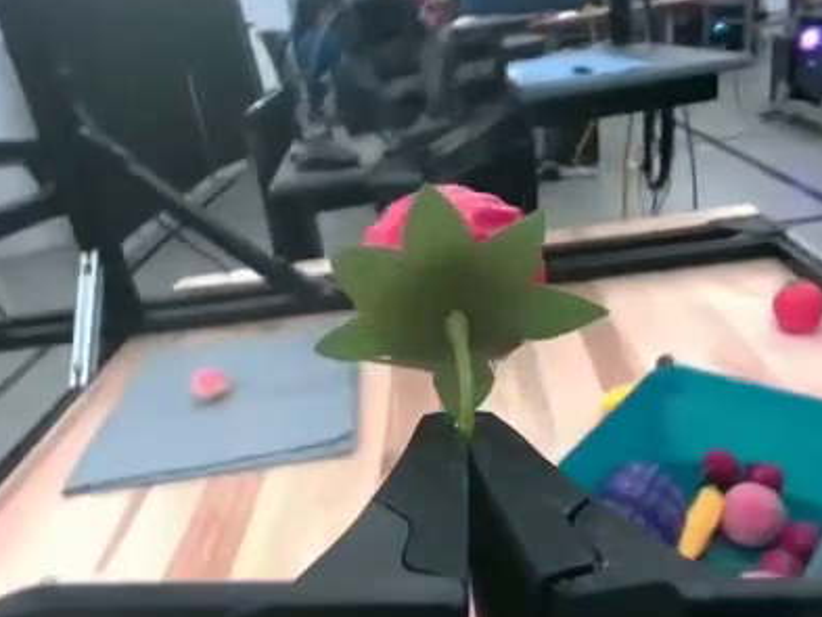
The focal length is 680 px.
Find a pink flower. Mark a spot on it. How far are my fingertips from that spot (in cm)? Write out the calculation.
Where the fingertips would meet: at (458, 435), depth ≈ 10.9 cm
Pink flower: at (442, 222), depth ≈ 10.3 cm
Forward = object depth - fingertip depth = 10.3 - 10.9 = -0.6 cm
Right of the fingertips ≈ -0.3 cm
Down from the fingertips ≈ -3.3 cm
Straight-line distance = √(forward² + right² + down²) = √((-0.6)² + (-0.3)² + (-3.3)²) = 3.4 cm
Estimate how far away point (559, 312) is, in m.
0.109
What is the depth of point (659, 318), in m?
0.636
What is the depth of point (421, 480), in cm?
7.9
